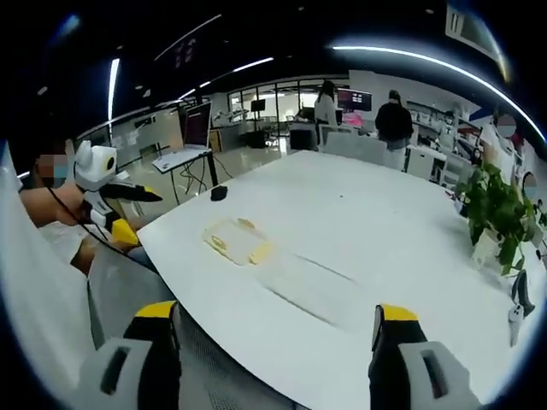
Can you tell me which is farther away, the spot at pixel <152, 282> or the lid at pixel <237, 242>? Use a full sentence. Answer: Of the spot at pixel <152, 282> and the lid at pixel <237, 242>, the camera is farther from the lid at pixel <237, 242>.
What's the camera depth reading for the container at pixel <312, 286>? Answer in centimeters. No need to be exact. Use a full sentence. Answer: From the lens, the container at pixel <312, 286> is about 33 centimeters away.
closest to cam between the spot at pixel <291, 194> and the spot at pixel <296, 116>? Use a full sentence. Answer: From the camera's viewpoint, the closer of the spot at pixel <291, 194> and the spot at pixel <296, 116> is the spot at pixel <291, 194>.
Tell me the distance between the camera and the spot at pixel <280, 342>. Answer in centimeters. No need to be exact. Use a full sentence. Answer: The range from the camera to the spot at pixel <280, 342> is 24 centimeters.
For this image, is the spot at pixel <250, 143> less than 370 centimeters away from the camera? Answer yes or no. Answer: no
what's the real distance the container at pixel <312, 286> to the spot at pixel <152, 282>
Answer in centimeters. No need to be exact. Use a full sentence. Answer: The estimated distance from the spot at pixel <152, 282> to the container at pixel <312, 286> is 35 centimeters.
